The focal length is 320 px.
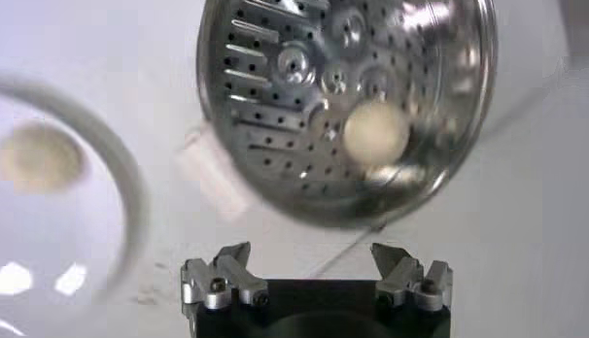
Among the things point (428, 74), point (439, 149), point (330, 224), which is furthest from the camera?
point (428, 74)

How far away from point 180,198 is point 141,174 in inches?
2.45

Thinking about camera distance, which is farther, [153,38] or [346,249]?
[346,249]

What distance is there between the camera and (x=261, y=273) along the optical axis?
20.68 inches

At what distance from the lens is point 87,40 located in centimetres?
39.6

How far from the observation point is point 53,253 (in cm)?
41.7

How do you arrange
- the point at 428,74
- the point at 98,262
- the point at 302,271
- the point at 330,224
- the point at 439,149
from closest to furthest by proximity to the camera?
the point at 330,224 < the point at 439,149 < the point at 428,74 < the point at 98,262 < the point at 302,271

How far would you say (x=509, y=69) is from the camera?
0.644 m

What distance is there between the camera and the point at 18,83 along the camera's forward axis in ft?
1.246

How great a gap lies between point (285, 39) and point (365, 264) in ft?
1.422

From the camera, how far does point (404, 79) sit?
383mm

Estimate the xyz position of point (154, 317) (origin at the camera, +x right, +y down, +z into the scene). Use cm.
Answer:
(-21.3, 22.5, 47.7)

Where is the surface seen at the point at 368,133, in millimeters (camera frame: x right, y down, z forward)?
(83, -39, 354)

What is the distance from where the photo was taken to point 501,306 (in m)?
0.742

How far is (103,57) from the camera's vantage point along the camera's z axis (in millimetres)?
404

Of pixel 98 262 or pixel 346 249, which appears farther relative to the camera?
pixel 346 249

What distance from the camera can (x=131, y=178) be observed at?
1.434ft

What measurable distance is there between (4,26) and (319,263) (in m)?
0.536

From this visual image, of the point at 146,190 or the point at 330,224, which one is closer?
the point at 330,224

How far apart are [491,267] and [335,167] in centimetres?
57.1

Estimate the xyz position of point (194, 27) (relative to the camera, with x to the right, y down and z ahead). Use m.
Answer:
(-0.135, -0.191, 0.434)

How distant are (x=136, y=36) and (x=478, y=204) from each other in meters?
0.694

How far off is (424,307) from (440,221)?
1.805 feet
